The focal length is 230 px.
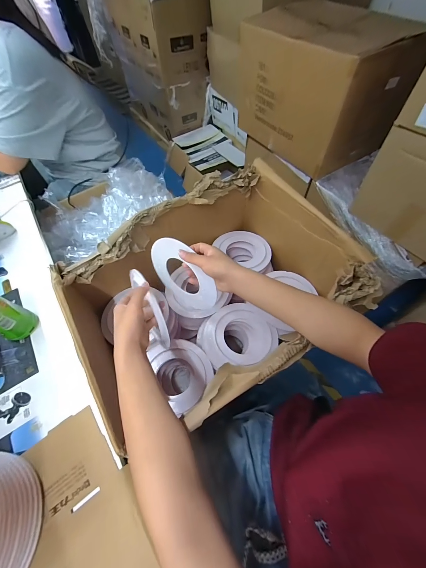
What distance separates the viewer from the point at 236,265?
1.441 ft

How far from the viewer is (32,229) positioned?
2.168ft

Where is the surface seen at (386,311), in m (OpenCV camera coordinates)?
(1.027, 0.166, 1.375)

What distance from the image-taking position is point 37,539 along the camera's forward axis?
322mm

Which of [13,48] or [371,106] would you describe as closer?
[13,48]

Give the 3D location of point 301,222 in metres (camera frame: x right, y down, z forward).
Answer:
(0.237, -0.164, 0.623)

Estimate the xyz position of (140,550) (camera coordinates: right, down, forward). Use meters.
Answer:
(-0.100, 0.367, 0.319)

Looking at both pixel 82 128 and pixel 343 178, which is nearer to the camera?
pixel 82 128

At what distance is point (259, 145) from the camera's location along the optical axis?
1248 millimetres

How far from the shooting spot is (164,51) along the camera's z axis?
4.867 feet

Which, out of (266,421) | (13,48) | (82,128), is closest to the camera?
(266,421)

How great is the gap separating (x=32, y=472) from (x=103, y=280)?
0.460 m

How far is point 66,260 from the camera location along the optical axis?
68.4 centimetres

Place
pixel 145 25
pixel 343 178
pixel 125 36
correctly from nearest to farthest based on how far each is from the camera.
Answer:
pixel 343 178 < pixel 145 25 < pixel 125 36

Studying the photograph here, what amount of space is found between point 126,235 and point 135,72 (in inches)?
88.94

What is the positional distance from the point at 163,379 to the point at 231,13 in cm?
181.4

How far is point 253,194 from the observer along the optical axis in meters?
0.732

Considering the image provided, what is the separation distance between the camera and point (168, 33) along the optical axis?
1427mm

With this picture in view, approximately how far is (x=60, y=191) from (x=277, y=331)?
0.985 m

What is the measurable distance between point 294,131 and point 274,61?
0.254 metres

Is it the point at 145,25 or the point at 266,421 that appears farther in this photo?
the point at 145,25

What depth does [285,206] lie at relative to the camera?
2.105ft

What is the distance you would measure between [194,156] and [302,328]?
171.0 cm
